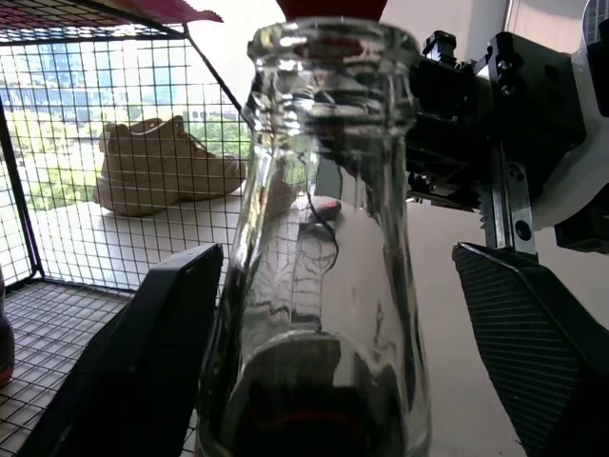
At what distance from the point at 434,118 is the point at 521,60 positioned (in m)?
0.036

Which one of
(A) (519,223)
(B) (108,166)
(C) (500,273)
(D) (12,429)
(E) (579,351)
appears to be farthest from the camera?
(B) (108,166)

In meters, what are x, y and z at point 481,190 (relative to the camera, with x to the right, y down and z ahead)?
(0.062, -0.013, 0.131)

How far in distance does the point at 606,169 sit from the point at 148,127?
0.528 m

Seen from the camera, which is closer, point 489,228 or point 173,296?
point 173,296

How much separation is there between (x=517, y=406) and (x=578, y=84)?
0.354ft

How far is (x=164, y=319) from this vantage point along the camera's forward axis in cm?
6.5

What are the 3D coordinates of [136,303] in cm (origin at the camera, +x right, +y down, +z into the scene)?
(-3.0, 1.3, 6.6)

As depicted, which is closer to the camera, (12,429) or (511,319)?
(511,319)

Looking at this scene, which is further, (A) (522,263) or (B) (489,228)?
(B) (489,228)

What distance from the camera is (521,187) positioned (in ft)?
0.388

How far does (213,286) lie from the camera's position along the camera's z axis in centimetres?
8.5

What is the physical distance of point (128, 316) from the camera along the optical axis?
0.064 meters

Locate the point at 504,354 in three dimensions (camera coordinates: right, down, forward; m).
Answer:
(0.040, 0.025, 0.074)

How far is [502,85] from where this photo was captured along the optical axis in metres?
0.120

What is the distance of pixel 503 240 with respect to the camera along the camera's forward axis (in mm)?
112

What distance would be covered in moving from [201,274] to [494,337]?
0.063 m

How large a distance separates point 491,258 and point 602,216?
0.260 feet

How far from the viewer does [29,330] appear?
0.863ft

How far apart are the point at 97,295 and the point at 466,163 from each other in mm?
306

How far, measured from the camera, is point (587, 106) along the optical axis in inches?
4.61

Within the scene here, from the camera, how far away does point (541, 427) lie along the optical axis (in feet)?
0.205

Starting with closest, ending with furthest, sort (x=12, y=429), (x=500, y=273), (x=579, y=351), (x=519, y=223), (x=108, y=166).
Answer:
(x=579, y=351), (x=500, y=273), (x=519, y=223), (x=12, y=429), (x=108, y=166)
